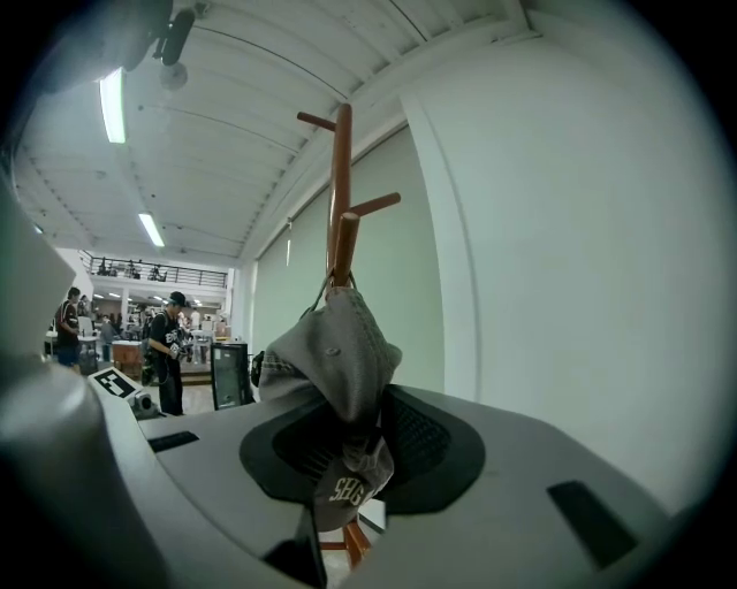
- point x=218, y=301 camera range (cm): 395
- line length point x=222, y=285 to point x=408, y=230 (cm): 540
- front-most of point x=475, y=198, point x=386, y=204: point x=386, y=204
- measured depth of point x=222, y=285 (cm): 404
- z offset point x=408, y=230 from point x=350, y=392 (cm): 72
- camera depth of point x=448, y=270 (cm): 51
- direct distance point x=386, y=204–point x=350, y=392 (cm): 25
